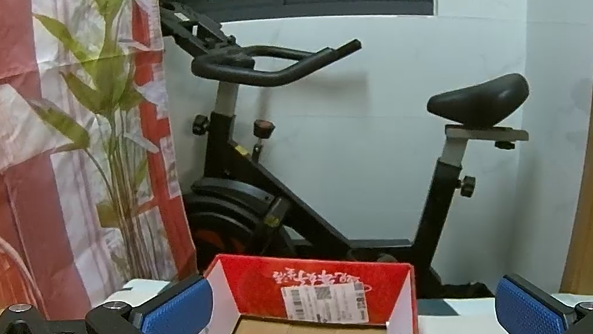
Q: If paper is unrolled rightward across the image from beyond both, which of the white barcode label seen at column 330, row 303 or the black exercise bike seen at column 239, row 208 vanishes under it second?
A: The white barcode label
Q: If a robot told to pick up whichever of the black exercise bike seen at column 239, row 208 or the white barcode label seen at column 330, row 303 is on the right grabbed the wrong one, which did it grab?
A: The black exercise bike
